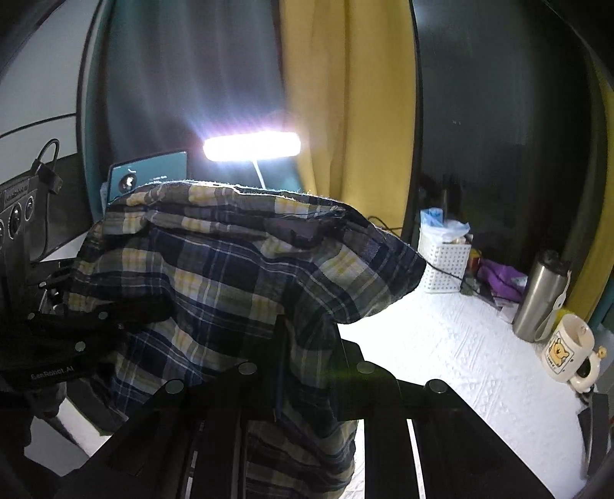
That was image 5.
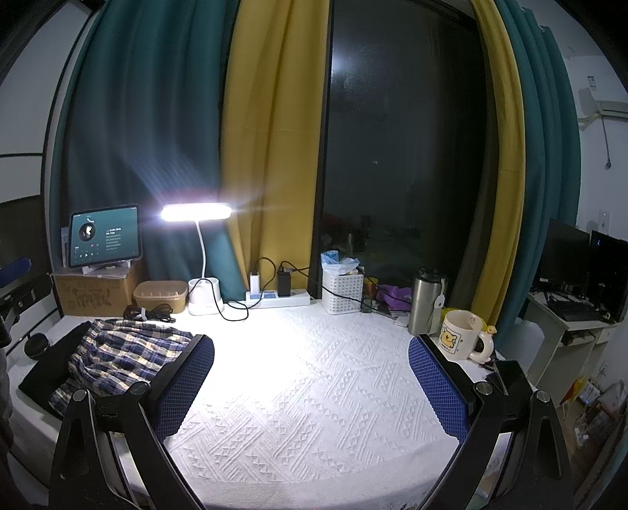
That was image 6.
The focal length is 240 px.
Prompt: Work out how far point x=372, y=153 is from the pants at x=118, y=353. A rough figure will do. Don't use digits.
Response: eighty centimetres

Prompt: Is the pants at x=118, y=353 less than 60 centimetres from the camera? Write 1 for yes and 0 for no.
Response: 1

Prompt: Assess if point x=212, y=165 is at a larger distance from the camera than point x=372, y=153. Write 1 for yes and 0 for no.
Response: 0

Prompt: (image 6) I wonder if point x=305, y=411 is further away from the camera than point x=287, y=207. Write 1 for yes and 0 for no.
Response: 0

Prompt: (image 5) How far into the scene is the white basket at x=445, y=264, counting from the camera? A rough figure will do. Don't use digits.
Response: forty-one centimetres

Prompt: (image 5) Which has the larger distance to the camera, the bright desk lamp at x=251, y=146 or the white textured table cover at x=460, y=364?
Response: the bright desk lamp

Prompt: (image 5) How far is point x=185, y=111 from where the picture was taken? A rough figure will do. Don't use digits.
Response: forty-four centimetres

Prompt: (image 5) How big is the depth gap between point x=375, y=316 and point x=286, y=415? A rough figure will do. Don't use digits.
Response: thirty-two centimetres

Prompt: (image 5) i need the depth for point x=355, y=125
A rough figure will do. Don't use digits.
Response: forty centimetres

